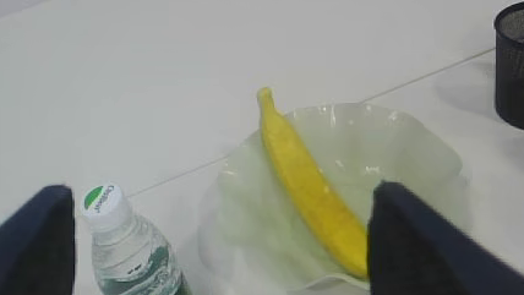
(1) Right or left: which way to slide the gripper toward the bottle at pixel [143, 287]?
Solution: left
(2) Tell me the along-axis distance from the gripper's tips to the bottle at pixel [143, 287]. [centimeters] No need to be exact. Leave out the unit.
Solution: 24
